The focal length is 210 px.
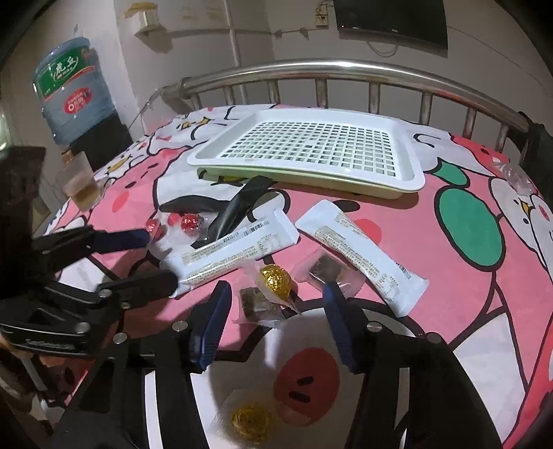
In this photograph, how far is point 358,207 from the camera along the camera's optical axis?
22.0cm

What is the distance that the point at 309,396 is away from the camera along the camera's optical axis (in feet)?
0.349

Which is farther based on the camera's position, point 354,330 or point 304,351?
point 304,351

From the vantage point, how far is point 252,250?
187 mm

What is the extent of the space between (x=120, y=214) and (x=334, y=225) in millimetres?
308

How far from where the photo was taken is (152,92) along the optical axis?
53.4 cm

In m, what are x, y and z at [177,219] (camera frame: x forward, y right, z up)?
(0.245, -0.120, 0.014)

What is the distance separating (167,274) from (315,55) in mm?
1626

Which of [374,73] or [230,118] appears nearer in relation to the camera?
[374,73]

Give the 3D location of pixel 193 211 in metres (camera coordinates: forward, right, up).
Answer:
(0.245, -0.099, 0.024)

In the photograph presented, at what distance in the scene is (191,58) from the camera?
61.4cm

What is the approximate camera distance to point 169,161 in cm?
35.7

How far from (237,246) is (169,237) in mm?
93

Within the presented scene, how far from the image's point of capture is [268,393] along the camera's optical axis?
111 millimetres

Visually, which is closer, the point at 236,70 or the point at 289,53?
the point at 236,70

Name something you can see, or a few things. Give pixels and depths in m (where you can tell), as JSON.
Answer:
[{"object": "gold foil candy", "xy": [274, 278], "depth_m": 0.135}, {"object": "steel rail", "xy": [345, 69], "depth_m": 0.380}, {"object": "water jug", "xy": [69, 90]}, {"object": "dark square sweet", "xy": [255, 304], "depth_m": 0.145}, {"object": "clear crumpled wrapper", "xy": [515, 176]}, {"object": "plastic cup", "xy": [81, 182]}]

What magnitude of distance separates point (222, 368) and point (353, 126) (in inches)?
16.71

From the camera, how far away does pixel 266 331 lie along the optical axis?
144mm
